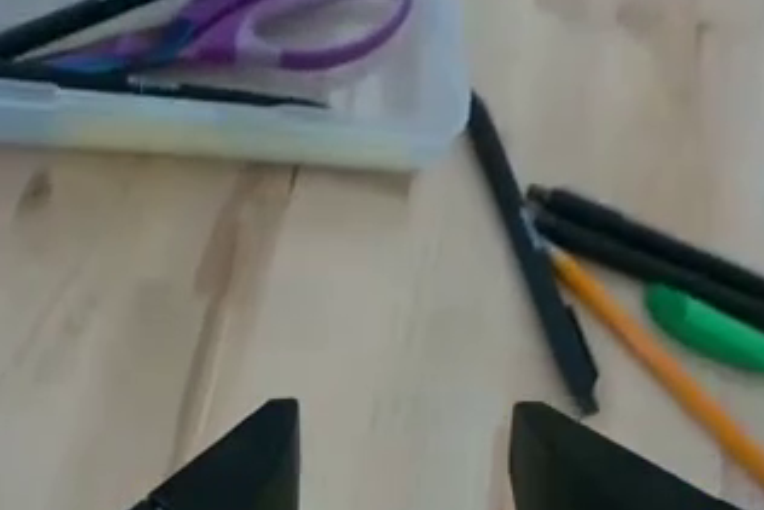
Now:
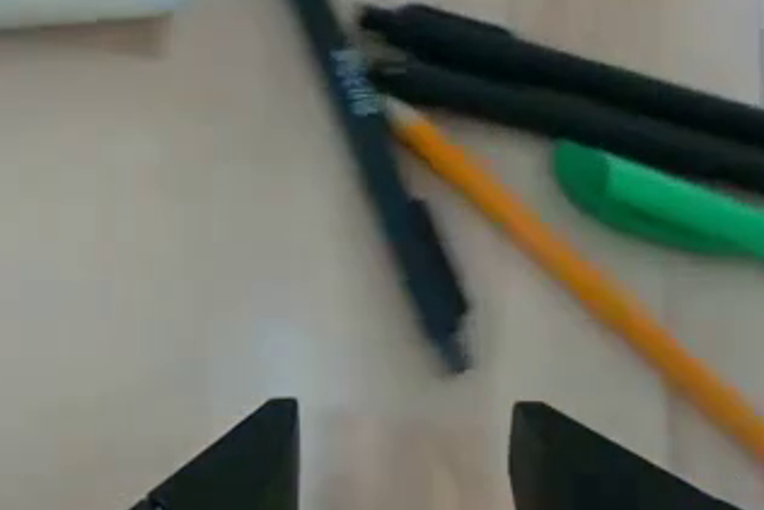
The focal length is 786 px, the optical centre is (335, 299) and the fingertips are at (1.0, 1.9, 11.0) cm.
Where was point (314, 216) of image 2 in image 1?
[499, 306]
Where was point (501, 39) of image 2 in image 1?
[615, 218]
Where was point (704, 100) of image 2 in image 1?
[745, 273]
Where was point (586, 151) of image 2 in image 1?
[671, 291]
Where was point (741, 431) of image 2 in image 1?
out of view
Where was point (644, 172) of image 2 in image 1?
[708, 310]
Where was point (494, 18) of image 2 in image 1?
[609, 204]
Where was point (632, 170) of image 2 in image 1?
[700, 307]
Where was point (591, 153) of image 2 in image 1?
[674, 293]
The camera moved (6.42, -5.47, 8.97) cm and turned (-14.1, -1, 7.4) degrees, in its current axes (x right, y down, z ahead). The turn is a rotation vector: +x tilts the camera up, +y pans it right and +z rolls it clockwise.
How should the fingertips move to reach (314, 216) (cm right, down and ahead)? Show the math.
In image 1: (499, 306)
Lens distortion: small
With the camera's turn undone = (499, 306) rotated by (14.1, 1, -7.4) degrees = (506, 86)
Shift in x = 506 - 314 = 192 px
Pixels from centre = 506 - 335 = 171 px
Depth = (focal length * move right - pixels from centre * move ahead) / shift = (786 * 6.42 - 171 * 8.97) / 192 = (5046.12 - 1533.87) / 192 = 3512.25 / 192 = 18.3 cm
Right of the camera = (x - centre x) * depth / focal length = (314 - 335) * 18.3 / 786 = -0.5 cm
Down from the camera = (y - centre y) * depth / focal length = (216 - 299) * 18.3 / 786 = -1.9 cm
Offset = (right, down, depth) - fingertips = (-0.5, -1.9, 18.3) - (1.0, 1.9, 11.0) = (-1.5, -3.8, 7.3) cm
Would closing now pinch that exact spot? no
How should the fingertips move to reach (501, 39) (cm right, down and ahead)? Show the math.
In image 1: (615, 218)
Lens distortion: small
With the camera's turn undone = (615, 218) rotated by (14.1, 1, -7.4) degrees = (623, -28)
Shift in x = 623 - 501 = 122 px
Pixels from centre = 623 - 335 = 288 px
Depth = (focal length * move right - pixels from centre * move ahead) / shift = (786 * 6.42 - 288 * 8.97) / 122 = (5046.12 - 2583.36) / 122 = 2462.76 / 122 = 20.2 cm
Right of the camera = (x - centre x) * depth / focal length = (501 - 335) * 20.2 / 786 = 4.3 cm
Down from the camera = (y - centre y) * depth / focal length = (39 - 299) * 20.2 / 786 = -6.7 cm
Offset = (right, down, depth) - fingertips = (4.3, -6.7, 20.2) - (1.0, 1.9, 11.0) = (3.3, -8.6, 9.2) cm
Would closing now pinch that exact spot? no
